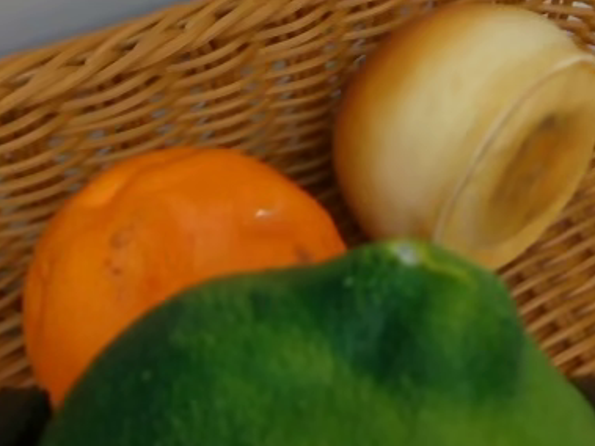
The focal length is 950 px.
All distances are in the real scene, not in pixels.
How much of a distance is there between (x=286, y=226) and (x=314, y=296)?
11.1 centimetres

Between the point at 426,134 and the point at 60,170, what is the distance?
3.27 inches

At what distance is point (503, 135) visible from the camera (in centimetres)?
20.3

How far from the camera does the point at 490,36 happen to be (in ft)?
0.689

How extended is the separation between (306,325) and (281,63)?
157 mm

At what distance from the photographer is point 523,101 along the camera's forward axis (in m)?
0.202

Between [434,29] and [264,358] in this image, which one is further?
[434,29]

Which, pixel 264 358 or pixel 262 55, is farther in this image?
pixel 262 55

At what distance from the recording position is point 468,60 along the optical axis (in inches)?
8.14

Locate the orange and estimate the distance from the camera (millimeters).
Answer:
(164, 245), 188 millimeters

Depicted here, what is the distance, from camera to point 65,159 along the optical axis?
8.53 inches

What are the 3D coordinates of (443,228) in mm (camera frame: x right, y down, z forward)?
(32, 1, 213)

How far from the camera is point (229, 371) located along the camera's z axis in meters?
0.082

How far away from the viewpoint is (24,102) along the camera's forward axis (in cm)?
19.9

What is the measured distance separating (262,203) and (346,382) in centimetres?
11.9

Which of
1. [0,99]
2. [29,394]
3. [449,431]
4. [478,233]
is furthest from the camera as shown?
[478,233]

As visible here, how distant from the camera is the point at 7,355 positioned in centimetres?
22.8

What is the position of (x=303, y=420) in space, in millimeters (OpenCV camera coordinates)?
(0, 16, 79)

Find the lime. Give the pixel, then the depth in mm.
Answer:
[328,427], 79 mm
